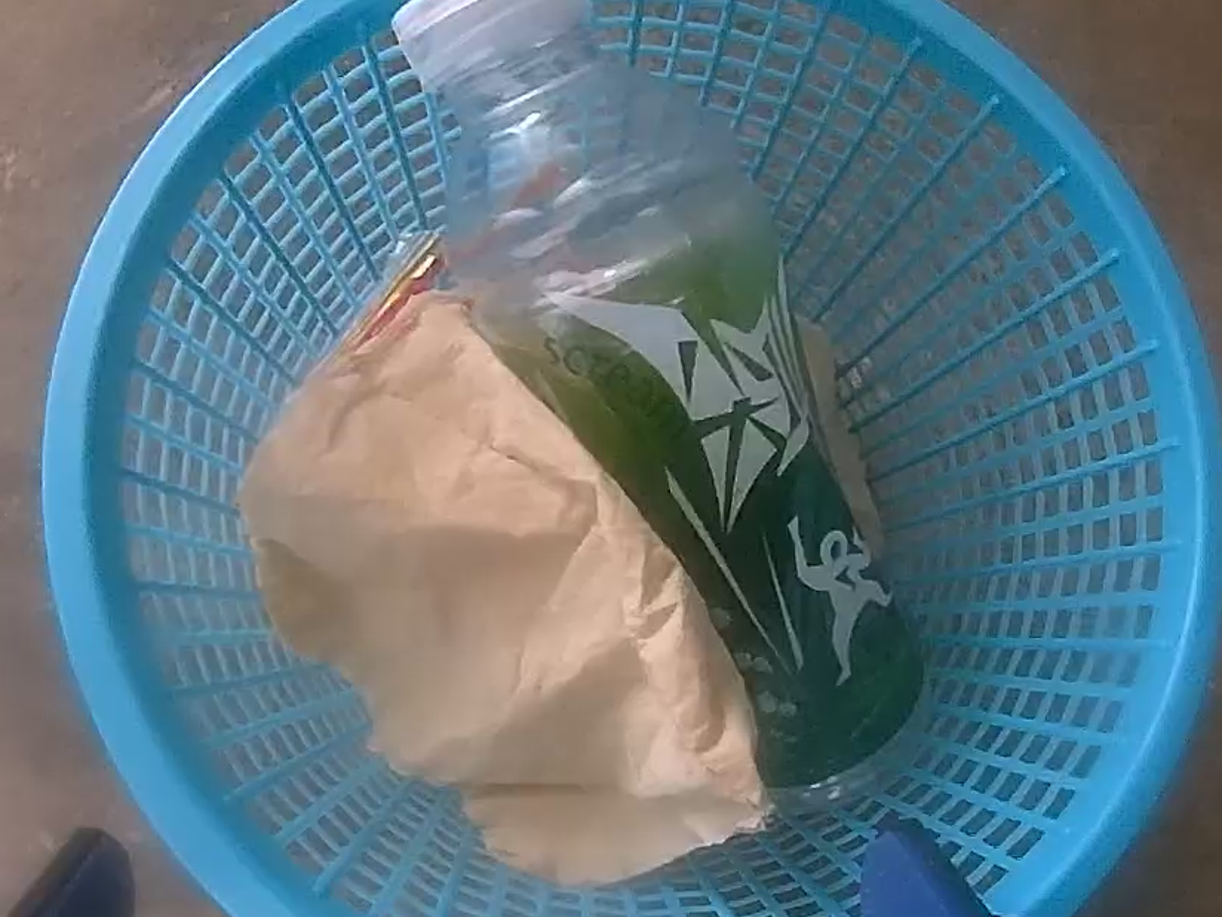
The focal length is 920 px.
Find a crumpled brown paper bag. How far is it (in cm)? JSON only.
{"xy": [496, 591], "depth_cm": 21.1}
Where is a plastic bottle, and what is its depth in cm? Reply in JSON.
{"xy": [687, 382], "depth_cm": 17.9}
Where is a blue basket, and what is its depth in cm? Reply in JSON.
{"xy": [1150, 471], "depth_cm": 17.5}
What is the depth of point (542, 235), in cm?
17.3
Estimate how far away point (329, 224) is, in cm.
21.3
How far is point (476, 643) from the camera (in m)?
0.222
